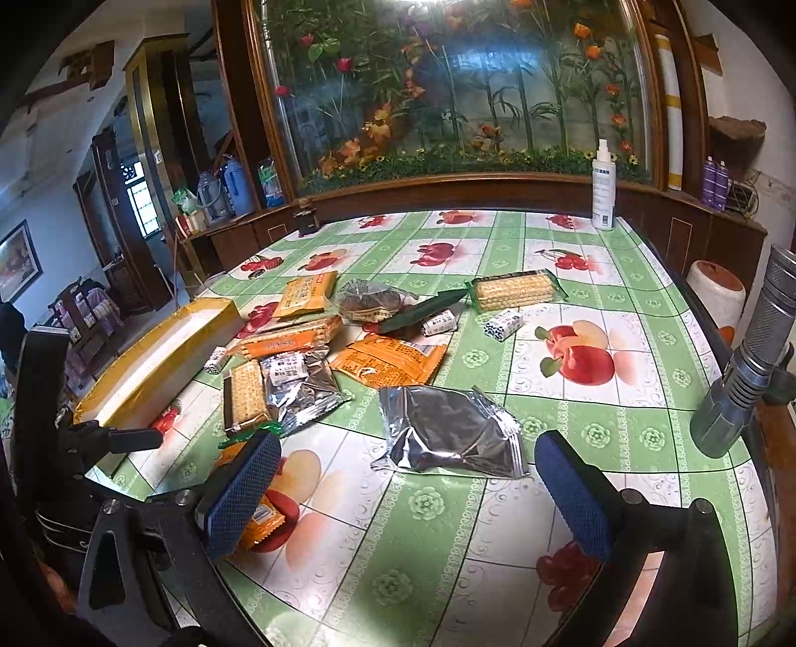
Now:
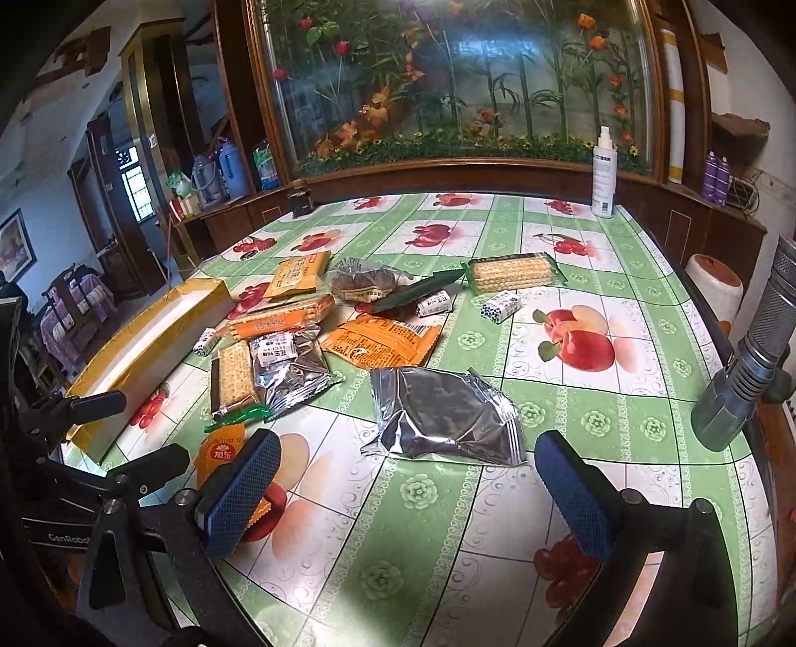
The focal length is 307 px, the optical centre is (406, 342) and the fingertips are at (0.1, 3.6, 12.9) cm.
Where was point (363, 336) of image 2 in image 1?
[371, 356]
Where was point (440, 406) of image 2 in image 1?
[446, 422]
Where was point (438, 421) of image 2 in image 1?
[444, 437]
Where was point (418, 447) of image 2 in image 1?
[425, 461]
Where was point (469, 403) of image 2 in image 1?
[473, 419]
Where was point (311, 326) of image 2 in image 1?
[320, 346]
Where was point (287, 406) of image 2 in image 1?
[299, 424]
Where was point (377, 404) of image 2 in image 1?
[386, 422]
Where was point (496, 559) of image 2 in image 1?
[500, 566]
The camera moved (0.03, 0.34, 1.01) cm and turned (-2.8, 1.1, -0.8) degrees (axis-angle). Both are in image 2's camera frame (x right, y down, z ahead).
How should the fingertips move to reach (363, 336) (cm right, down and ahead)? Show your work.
Match in image 1: (371, 356)
Lens distortion: small
With the camera's turn undone = (371, 356) rotated by (2.8, -1.1, 0.8) degrees = (365, 340)
Disparity in y = 340 - 336 = 4 px, too small to triangulate
Depth: about 25.2 cm
Right of the camera = (x - centre x) * depth / focal length = (363 - 406) * 25.2 / 307 = -3.5 cm
Down from the camera = (y - centre y) * depth / focal length = (336 - 342) * 25.2 / 307 = -0.5 cm
From the fingertips = (right, down, depth) - fingertips = (-3.5, -0.5, 25.2) - (0.1, 3.6, 12.9) = (-3.6, -4.1, 12.3) cm
Between the fingers? no
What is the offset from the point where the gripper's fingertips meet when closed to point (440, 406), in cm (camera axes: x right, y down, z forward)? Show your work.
Match in image 1: (446, 422)
Lens distortion: small
With the camera's turn undone = (446, 422) rotated by (2.8, -1.1, 0.8) degrees = (439, 407)
Disparity in x = 439 - 440 = -1 px, too small to triangulate
Depth: about 18.1 cm
Right of the camera = (x - centre x) * depth / focal length = (440 - 406) * 18.1 / 307 = 2.0 cm
Down from the camera = (y - centre y) * depth / focal length = (406 - 342) * 18.1 / 307 = 3.8 cm
From the fingertips = (right, down, depth) - fingertips = (2.0, 3.8, 18.1) - (0.1, 3.6, 12.9) = (1.9, 0.2, 5.2) cm
Between the fingers? no
